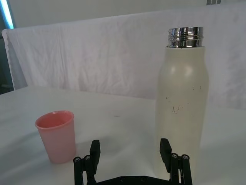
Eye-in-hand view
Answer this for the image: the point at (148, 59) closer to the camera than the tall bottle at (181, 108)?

no

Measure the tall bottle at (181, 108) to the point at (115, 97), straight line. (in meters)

0.446 m

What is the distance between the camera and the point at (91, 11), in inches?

33.2 in

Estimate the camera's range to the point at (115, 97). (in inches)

23.8 in

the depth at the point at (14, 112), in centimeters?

52.2 cm

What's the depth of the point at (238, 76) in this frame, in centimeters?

47.5 cm

